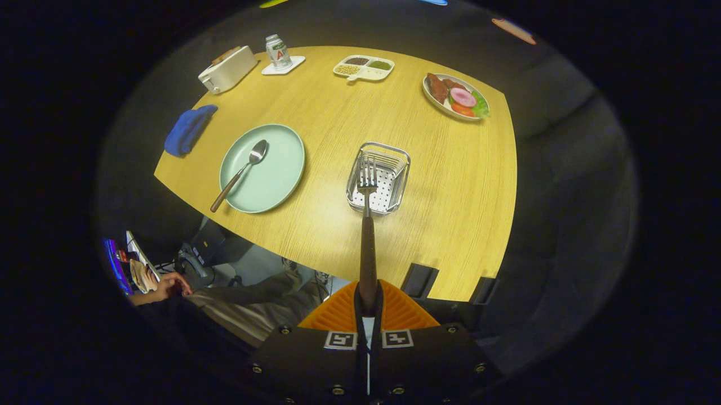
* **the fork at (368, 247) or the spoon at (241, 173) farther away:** The spoon.
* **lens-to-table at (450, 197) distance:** 13 in.
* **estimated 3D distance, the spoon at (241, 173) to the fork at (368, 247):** 13 in.
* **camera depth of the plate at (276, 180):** 13 in.
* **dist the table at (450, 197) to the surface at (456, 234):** 3 in.
